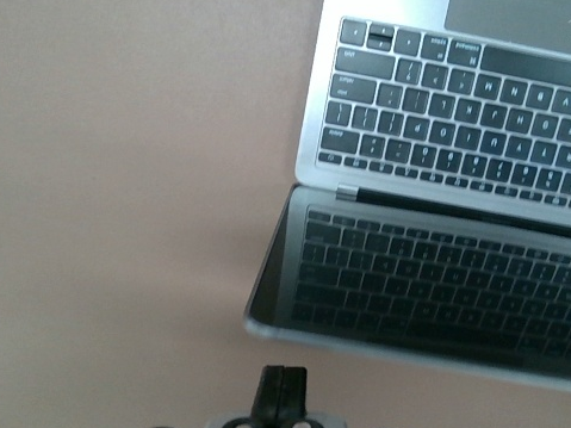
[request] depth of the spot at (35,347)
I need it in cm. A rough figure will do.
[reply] Approximately 39 centimetres
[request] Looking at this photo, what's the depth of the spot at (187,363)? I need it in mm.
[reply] Approximately 384 millimetres
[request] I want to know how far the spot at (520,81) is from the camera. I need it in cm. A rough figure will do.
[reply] Approximately 31 centimetres
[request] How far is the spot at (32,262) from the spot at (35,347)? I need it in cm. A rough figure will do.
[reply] Approximately 7 centimetres
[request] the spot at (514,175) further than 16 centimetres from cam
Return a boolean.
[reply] True
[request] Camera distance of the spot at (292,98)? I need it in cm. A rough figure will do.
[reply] Approximately 34 centimetres
